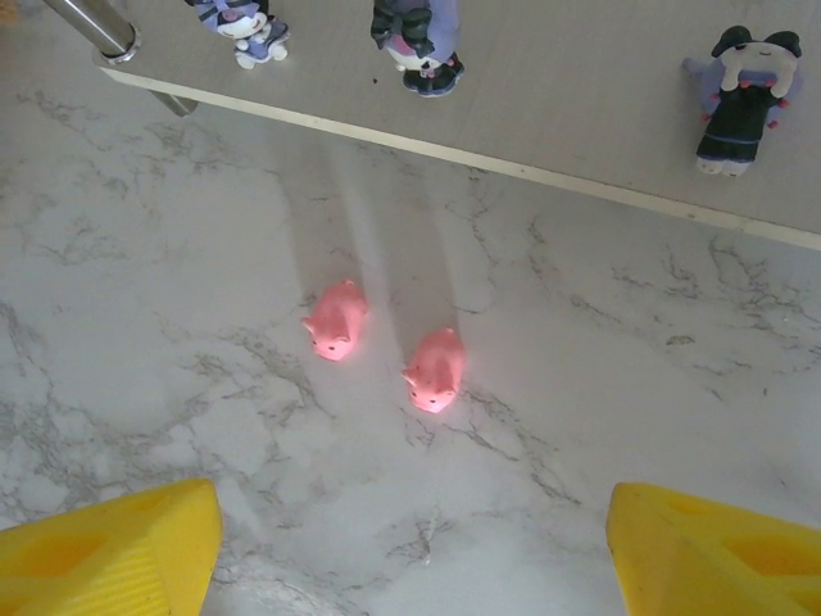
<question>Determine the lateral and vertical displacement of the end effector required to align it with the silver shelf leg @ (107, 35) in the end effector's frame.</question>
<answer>Left 19.1 cm / up 9.8 cm</answer>
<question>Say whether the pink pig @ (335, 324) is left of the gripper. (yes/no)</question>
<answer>Yes</answer>
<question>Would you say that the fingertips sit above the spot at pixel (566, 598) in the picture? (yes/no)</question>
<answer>Yes</answer>
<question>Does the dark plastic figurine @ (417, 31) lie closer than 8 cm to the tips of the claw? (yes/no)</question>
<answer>No</answer>
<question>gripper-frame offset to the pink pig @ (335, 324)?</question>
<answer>Left 4.7 cm / down 5.9 cm / forward 19.9 cm</answer>
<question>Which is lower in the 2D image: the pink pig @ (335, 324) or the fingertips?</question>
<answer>The fingertips</answer>
